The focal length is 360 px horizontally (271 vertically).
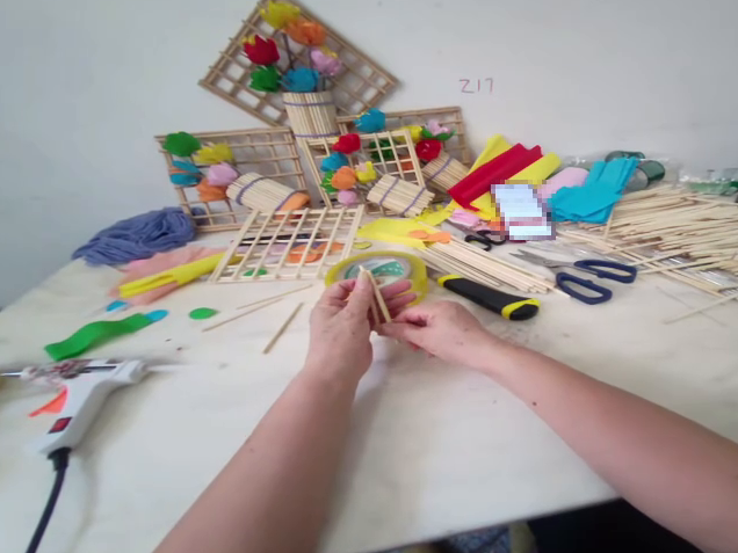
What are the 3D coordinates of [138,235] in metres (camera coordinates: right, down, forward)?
(-0.380, -0.097, 0.724)

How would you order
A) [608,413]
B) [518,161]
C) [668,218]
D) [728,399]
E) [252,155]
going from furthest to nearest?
1. [252,155]
2. [518,161]
3. [668,218]
4. [728,399]
5. [608,413]

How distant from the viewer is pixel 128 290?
573mm

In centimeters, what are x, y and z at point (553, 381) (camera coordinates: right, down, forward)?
(13.8, 10.6, 25.8)

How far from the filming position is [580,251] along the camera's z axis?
46.9 cm

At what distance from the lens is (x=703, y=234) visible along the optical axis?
0.399 metres

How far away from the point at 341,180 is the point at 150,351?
38.7 centimetres

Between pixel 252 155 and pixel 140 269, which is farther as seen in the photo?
pixel 252 155

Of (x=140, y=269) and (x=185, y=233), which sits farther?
(x=185, y=233)

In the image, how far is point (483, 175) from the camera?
0.609 meters

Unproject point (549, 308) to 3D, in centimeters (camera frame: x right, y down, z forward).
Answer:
(20.8, 5.1, 39.2)

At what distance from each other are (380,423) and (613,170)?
26.65 inches

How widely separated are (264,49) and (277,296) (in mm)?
476

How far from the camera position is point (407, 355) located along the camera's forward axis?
37.9cm

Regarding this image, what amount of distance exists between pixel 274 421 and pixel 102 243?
59.6 cm

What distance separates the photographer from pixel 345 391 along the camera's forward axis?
0.312 m

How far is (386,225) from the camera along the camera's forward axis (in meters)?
0.648

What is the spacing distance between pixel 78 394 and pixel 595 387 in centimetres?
44.6

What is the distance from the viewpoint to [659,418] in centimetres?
20.8

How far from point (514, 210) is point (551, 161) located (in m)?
0.219

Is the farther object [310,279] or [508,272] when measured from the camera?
[310,279]

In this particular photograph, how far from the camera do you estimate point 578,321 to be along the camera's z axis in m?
0.365

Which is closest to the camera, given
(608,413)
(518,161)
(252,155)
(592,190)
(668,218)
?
(608,413)
